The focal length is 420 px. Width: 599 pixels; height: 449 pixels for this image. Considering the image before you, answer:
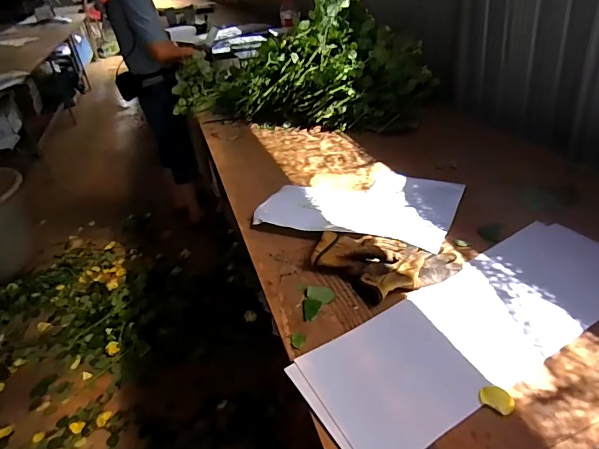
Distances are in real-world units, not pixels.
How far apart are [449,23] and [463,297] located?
1292 millimetres

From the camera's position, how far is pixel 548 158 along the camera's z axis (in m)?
1.13

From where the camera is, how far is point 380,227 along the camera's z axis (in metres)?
0.94

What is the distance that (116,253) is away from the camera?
94.53 inches

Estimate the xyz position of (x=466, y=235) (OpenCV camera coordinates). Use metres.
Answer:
(0.360, 0.021, 0.885)

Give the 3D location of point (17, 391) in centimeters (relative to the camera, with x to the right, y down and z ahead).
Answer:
(-108.7, 64.5, 174.4)

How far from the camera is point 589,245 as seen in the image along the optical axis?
81.7 centimetres

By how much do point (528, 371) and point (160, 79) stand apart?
1.98 meters

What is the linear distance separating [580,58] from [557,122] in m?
0.20

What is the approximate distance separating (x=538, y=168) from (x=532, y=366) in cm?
67.2

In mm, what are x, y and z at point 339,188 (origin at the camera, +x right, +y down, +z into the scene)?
(110, -96, 1108)

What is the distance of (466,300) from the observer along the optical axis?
0.73 m

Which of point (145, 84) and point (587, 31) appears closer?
point (587, 31)

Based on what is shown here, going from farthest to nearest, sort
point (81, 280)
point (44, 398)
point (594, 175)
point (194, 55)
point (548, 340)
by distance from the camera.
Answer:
1. point (81, 280)
2. point (194, 55)
3. point (44, 398)
4. point (594, 175)
5. point (548, 340)

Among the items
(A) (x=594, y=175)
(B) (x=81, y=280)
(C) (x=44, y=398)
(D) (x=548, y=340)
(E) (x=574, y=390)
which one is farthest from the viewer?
(B) (x=81, y=280)

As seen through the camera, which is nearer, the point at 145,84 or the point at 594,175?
the point at 594,175

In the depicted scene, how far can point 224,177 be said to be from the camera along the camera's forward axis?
121.8 cm

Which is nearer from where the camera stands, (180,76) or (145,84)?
(180,76)

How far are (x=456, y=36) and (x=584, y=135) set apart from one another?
0.62 metres

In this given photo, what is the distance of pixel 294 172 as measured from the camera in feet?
3.96

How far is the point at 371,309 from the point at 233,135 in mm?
961

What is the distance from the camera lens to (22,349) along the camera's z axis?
1.95 metres

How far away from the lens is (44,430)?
5.250ft
